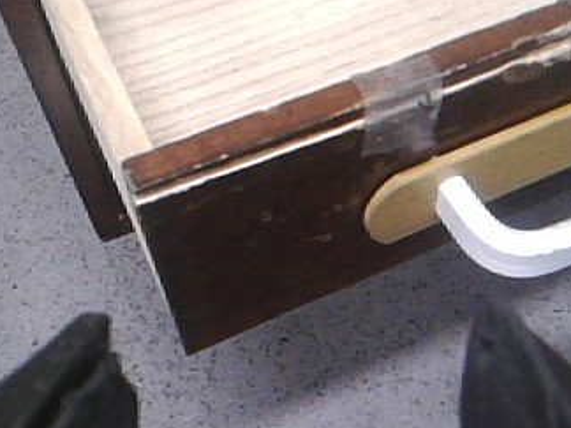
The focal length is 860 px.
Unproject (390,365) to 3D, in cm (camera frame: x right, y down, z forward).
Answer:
(4.3, 6.2, 35.9)

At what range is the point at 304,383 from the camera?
358 mm

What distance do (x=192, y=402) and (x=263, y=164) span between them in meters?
0.190

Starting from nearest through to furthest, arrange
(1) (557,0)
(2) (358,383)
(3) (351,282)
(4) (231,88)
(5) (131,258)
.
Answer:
1. (1) (557,0)
2. (3) (351,282)
3. (4) (231,88)
4. (2) (358,383)
5. (5) (131,258)

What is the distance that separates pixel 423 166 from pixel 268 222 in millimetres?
42

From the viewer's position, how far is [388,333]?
0.367 metres

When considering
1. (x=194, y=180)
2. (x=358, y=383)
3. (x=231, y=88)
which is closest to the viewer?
(x=194, y=180)

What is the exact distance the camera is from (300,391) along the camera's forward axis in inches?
13.99

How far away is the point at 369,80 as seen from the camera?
0.197 metres

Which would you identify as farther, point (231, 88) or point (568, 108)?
point (231, 88)

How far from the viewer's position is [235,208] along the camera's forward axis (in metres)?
0.200

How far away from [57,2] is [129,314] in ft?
0.559

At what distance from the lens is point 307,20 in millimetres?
314

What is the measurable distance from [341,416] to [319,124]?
0.186 metres

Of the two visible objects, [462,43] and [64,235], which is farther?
[64,235]

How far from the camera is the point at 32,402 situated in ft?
0.295

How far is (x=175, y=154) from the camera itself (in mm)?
188

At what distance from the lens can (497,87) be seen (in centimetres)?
20.5

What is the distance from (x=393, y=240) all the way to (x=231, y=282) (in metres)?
0.046

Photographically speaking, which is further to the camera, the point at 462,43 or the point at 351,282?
the point at 351,282

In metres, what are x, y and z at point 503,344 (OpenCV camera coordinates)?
(0.027, 0.016, 0.108)

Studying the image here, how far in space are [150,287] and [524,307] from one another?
0.164 meters

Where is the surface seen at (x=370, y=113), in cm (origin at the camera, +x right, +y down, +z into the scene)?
(1.9, -2.3, 19.5)
